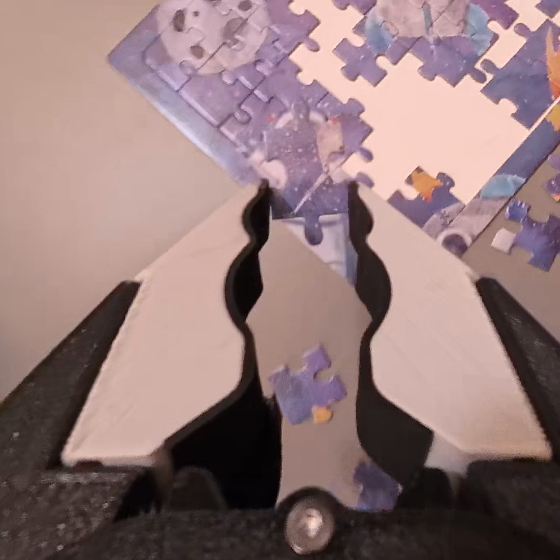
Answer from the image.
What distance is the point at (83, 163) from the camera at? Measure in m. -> approximately 0.250 m
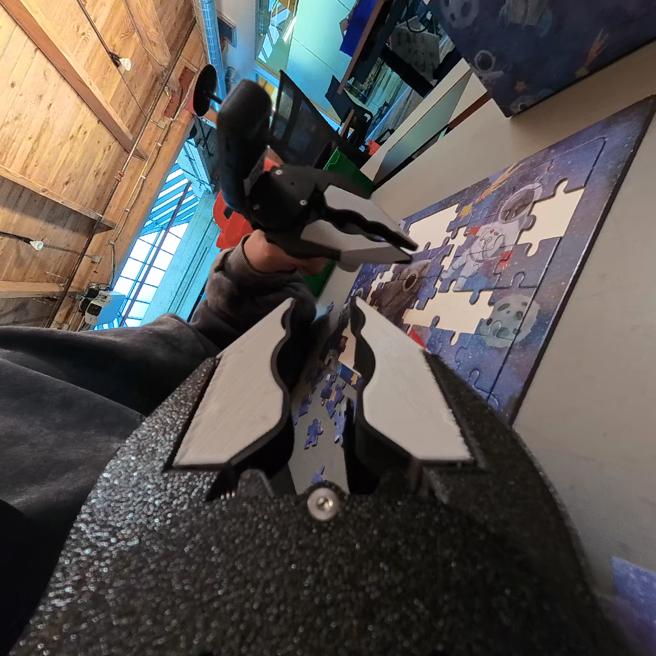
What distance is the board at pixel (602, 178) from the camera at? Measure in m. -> approximately 0.143 m
